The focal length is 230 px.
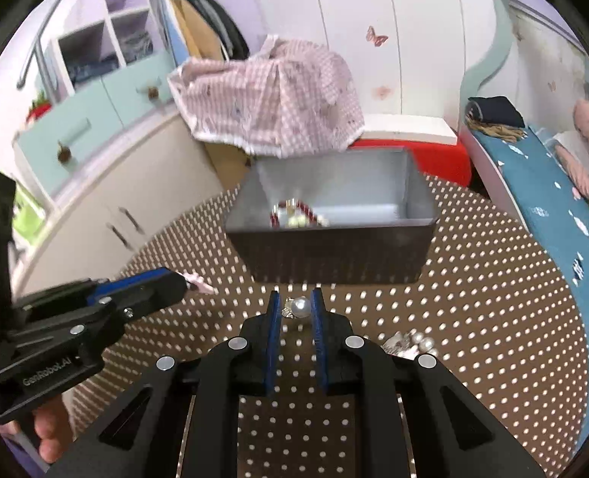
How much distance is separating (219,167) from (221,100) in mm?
342

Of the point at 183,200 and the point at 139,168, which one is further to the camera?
the point at 183,200

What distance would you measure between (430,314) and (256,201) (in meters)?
0.175

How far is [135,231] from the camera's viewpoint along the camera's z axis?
0.659 metres

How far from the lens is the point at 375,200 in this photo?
0.230 meters

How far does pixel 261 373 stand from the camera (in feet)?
0.222

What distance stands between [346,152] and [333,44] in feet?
4.280

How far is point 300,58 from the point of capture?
25.62 inches

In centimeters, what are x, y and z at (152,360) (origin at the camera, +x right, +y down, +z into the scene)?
(-13.2, 11.2, 16.8)

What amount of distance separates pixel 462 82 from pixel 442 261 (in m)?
1.419

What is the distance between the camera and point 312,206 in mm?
251

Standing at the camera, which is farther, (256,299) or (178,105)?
(178,105)

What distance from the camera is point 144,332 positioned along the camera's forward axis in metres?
0.191

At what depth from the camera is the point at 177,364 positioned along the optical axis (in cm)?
6.6

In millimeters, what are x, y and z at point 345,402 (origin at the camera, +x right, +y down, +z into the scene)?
(33, 107, 124)

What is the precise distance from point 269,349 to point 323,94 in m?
0.965

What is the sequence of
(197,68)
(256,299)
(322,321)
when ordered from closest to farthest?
(322,321), (256,299), (197,68)

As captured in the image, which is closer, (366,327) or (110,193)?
(366,327)

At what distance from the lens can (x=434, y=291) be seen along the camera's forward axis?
0.526ft

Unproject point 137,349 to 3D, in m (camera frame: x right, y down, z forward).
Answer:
(-0.157, 0.111, 0.178)

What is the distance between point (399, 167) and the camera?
0.193 m

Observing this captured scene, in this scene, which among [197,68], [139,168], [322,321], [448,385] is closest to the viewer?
[448,385]

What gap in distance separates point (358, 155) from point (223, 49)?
1.177 m
